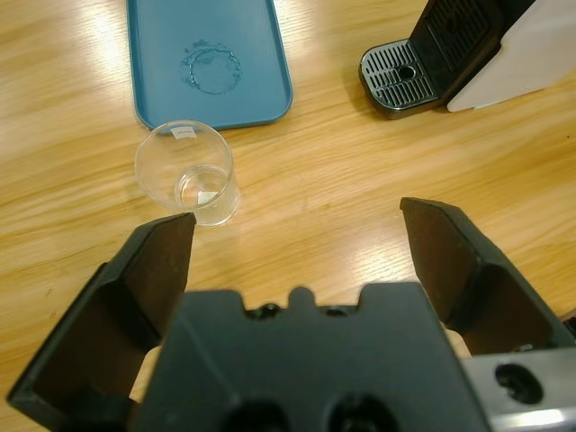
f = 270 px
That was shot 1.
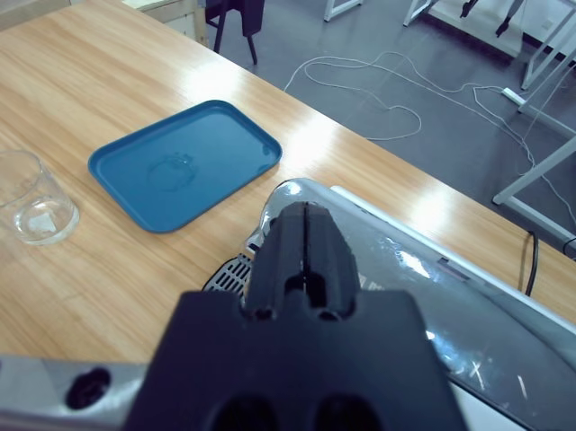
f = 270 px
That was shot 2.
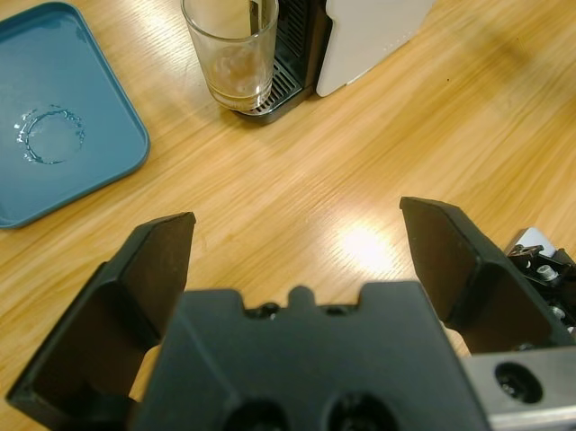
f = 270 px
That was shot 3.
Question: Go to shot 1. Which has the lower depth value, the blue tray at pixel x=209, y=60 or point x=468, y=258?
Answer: point x=468, y=258

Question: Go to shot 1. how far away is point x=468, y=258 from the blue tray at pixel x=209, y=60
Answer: about 34.5 cm

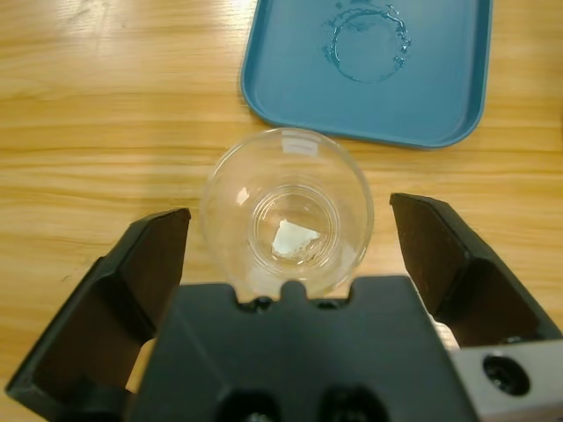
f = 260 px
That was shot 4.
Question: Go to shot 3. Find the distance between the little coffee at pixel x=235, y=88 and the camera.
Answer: about 23.9 cm

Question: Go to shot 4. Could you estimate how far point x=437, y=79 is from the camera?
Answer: about 18.8 cm

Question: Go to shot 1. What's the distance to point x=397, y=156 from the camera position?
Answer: about 31.4 cm

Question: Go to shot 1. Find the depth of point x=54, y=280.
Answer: about 25.6 cm

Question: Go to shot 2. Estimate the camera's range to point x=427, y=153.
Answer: about 169.2 cm

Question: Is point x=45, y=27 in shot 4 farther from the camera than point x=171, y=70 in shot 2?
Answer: no

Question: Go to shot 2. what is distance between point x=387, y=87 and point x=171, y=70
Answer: about 191.0 cm

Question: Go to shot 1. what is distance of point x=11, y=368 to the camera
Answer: about 23.8 cm

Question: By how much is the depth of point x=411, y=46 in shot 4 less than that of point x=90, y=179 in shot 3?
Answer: 6.6 cm

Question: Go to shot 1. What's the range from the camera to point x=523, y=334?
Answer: about 6.4 cm

